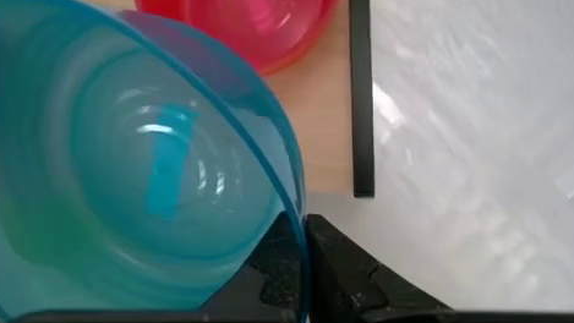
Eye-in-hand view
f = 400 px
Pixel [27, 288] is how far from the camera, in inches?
The camera is 5.1 inches from pixel [27, 288].
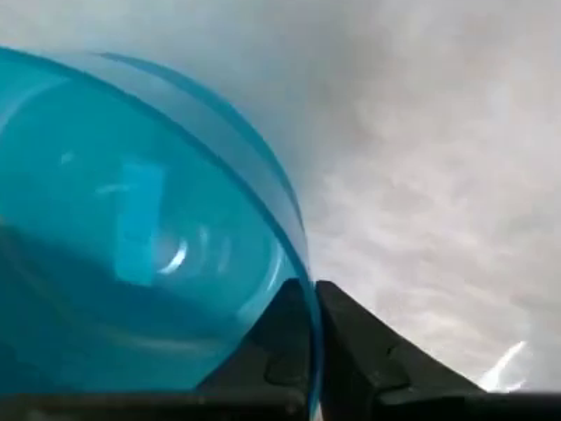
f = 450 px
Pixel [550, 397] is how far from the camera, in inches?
The camera is 1.4 inches from pixel [550, 397].
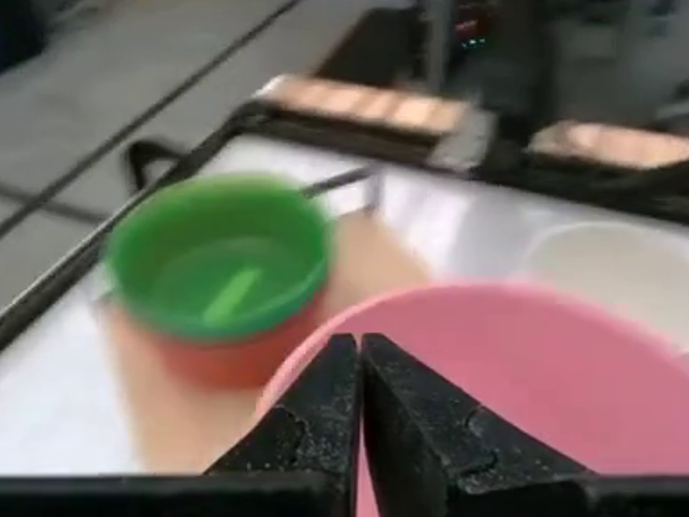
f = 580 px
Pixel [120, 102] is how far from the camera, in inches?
The camera is 105.5 inches from pixel [120, 102].
